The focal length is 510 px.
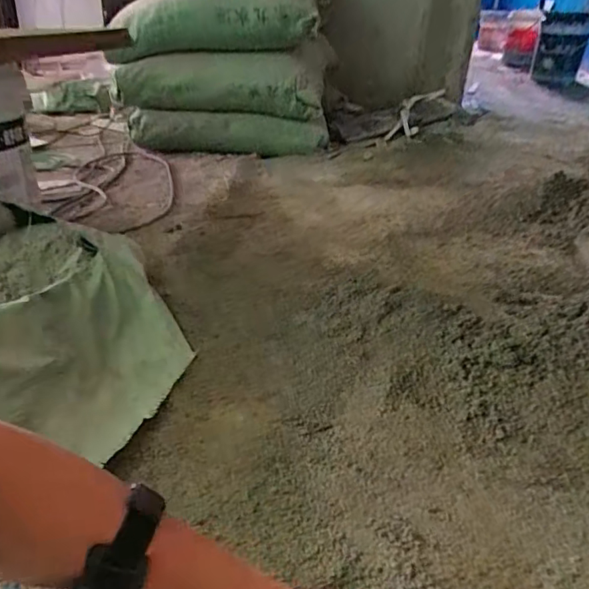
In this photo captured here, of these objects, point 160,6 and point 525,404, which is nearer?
point 525,404

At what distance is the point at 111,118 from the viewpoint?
2.127 meters

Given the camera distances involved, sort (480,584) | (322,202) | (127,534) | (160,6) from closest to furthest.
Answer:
1. (127,534)
2. (480,584)
3. (322,202)
4. (160,6)

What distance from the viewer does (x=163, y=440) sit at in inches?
25.92

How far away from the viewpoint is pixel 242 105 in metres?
1.628

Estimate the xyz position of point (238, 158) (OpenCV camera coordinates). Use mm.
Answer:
(-180, -427, 1635)

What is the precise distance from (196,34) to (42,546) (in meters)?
1.577

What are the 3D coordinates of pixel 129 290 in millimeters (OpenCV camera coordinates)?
(-281, -6, 859)

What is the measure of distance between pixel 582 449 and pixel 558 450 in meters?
0.023

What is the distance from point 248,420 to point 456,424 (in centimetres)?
27.5

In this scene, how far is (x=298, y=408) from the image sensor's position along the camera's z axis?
722 mm

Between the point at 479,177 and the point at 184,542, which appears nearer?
the point at 184,542

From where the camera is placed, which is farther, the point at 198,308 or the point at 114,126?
the point at 114,126

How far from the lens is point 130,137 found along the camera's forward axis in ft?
5.732

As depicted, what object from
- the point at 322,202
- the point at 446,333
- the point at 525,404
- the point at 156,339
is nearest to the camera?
the point at 525,404

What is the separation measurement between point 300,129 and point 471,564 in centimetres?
140.5

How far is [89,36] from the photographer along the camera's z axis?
1064 millimetres

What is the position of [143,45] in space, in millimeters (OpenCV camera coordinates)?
(-434, -710, 1484)

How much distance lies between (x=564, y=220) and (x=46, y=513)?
128.7 cm

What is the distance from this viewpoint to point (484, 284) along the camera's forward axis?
104.0 cm

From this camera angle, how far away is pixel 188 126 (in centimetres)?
166.4

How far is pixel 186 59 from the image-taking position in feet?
4.957

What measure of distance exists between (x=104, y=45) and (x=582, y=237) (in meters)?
1.110
